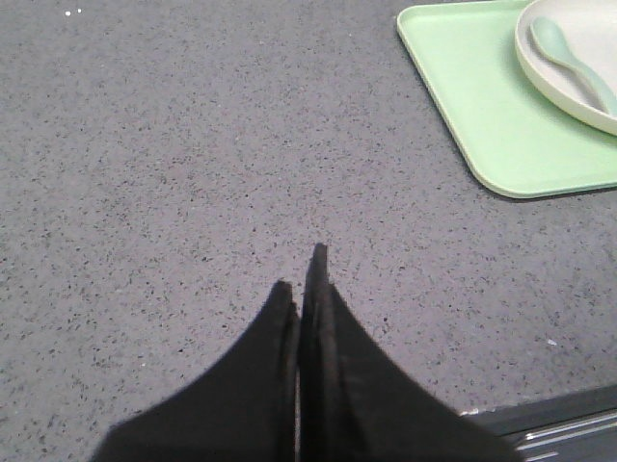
[request] Does the gap between the lens and the spot at (194, 418) exceed 100 mm? Answer yes or no.
[reply] no
[request] For this image, determine the depth of the spot at (326, 357). Roughly is fine.
[reply] That's 83 mm.
[request] How far off is the spot at (581, 440) from whoever took this picture? Roughly is fine.
[reply] Maybe 261 mm.
[request] is the spot at (222, 233) behind the spot at (358, 29) depth-wise
Answer yes or no.
[reply] no
[request] Range to the spot at (279, 70)? Roughly is fine.
[reply] The depth is 450 mm.
[request] Please give distance of the spot at (393, 241) from the spot at (581, 440). Roughly is fine.
[reply] Best guess: 157 mm.
[request] Taking depth into account, what's the distance between the spot at (222, 233) and the spot at (279, 70)? Roughly is fine.
[reply] I'd say 191 mm.
